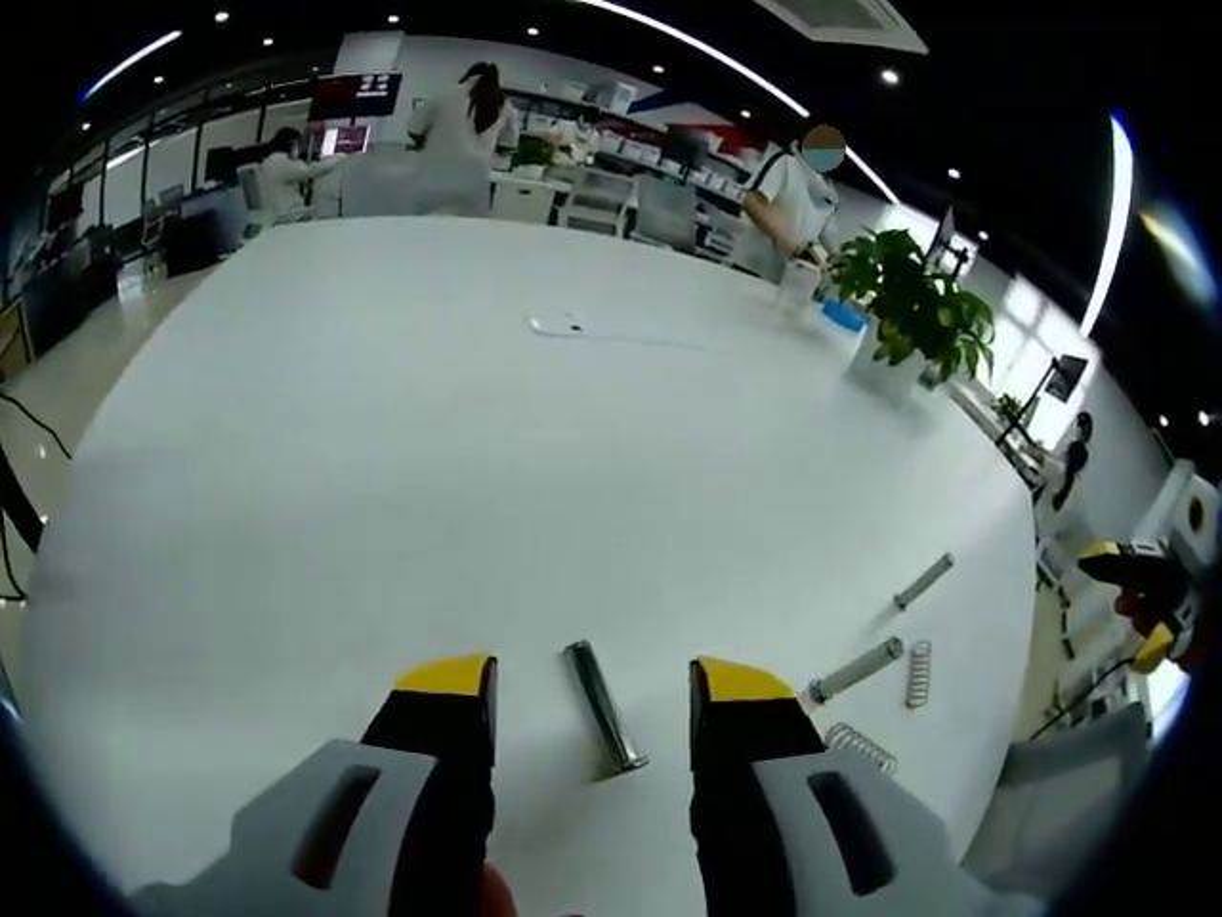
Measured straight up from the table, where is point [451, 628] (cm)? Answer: It's 0.0 cm up.
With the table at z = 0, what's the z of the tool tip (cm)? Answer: The tips are 5.0 cm up.
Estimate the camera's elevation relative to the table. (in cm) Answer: The camera is at 16.6 cm.
